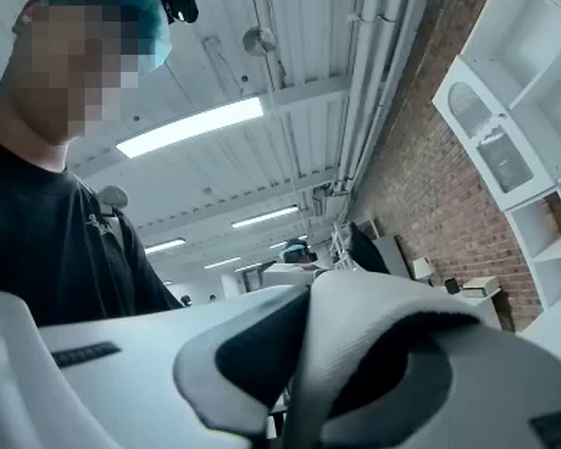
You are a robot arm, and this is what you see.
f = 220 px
Q1. Can you see whether point (297, 89) or point (333, 41) is farther from the camera?
A1. Point (297, 89).

Q2. Can you tell how far point (299, 74) is from the camera?
A2. Approx. 1.63 meters.

Q3. Which one is closer to the lens, point (423, 115) or point (366, 190), in this image?
A3. Point (423, 115).

Q4. Okay, point (367, 3) versus point (367, 85): which one's closer to the camera?
A4. Point (367, 3).

Q5. Distance from point (333, 41) to point (366, 190)?
A5. Approx. 2.44 meters.

Q6. How far does point (367, 3) sit from point (423, 115)?
A6. Approx. 0.95 meters.

